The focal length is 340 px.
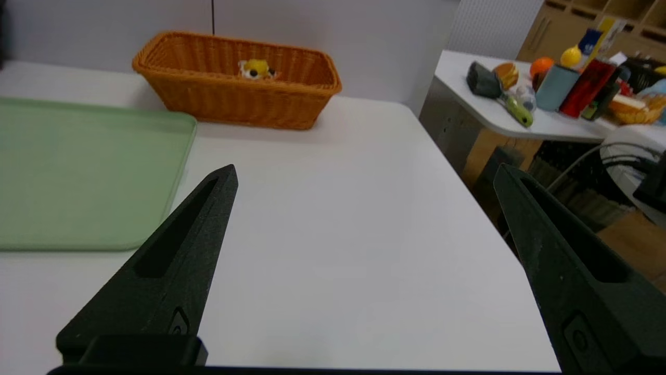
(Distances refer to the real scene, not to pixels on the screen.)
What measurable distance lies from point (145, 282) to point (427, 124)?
1.154 metres

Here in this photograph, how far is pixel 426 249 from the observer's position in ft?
1.258

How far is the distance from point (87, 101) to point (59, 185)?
0.697 ft

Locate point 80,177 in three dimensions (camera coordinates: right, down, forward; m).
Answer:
(-0.283, -0.013, 0.371)

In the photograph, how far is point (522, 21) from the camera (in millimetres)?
1326

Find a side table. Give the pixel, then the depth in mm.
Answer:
[496, 119], 763 mm

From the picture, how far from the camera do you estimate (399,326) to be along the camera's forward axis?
11.83 inches

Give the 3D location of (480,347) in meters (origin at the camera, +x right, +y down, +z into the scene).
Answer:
(0.129, 0.140, 0.298)

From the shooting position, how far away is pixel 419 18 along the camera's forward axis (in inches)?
24.51

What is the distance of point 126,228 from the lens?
329mm

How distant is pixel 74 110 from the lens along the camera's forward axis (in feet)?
1.551

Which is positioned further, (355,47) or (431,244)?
(355,47)

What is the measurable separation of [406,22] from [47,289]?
64.1 cm

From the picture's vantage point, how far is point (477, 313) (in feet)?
1.068

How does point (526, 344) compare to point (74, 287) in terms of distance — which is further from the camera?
point (526, 344)

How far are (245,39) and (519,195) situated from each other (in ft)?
1.935

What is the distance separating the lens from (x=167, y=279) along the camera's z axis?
0.233 ft

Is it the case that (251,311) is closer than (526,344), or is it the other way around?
(251,311)
